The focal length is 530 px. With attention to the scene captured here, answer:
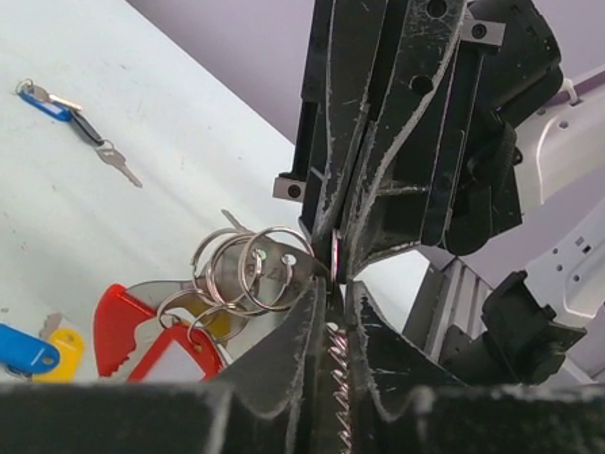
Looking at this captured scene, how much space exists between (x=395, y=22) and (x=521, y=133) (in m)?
0.161

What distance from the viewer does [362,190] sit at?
0.165 m

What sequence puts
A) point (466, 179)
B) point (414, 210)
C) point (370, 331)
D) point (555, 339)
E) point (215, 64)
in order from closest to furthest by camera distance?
1. point (370, 331)
2. point (414, 210)
3. point (466, 179)
4. point (555, 339)
5. point (215, 64)

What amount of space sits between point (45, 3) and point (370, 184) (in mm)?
653

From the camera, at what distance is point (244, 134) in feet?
2.386

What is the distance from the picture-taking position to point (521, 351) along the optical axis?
0.484 m

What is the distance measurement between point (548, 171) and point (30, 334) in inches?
13.53

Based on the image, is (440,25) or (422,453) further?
(440,25)

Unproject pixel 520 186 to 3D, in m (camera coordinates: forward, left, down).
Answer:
(0.328, -0.139, -0.026)

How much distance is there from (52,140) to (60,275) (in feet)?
0.520

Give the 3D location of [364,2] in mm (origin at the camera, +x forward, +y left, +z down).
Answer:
(199, -24, -86)

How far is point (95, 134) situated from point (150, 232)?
12.2 cm

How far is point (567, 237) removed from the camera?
0.470 m

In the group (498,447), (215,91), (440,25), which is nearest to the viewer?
(498,447)

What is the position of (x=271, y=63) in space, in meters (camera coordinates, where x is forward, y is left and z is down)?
(0.849, 0.049, -0.262)

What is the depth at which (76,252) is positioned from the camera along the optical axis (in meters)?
0.406

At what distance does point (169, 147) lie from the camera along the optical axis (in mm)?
592

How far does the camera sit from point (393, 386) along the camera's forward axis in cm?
7.6

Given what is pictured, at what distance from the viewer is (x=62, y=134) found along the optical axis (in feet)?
1.634

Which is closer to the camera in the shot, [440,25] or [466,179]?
[440,25]

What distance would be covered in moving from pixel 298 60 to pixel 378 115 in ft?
2.262

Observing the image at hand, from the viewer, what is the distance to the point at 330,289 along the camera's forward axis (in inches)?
5.87

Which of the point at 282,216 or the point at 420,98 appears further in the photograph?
the point at 282,216
